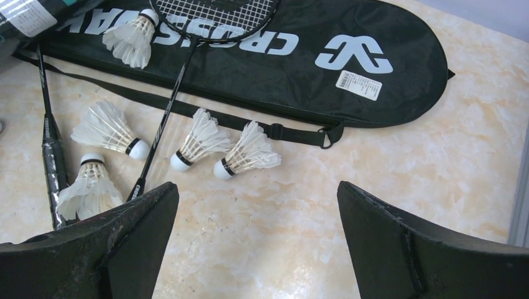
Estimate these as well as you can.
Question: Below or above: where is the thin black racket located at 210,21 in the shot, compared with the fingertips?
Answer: above

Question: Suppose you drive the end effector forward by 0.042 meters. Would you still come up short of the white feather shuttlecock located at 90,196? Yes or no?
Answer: yes

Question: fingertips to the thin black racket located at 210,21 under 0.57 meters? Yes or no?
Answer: yes

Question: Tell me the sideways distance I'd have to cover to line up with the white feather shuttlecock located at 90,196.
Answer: 0.198 meters left

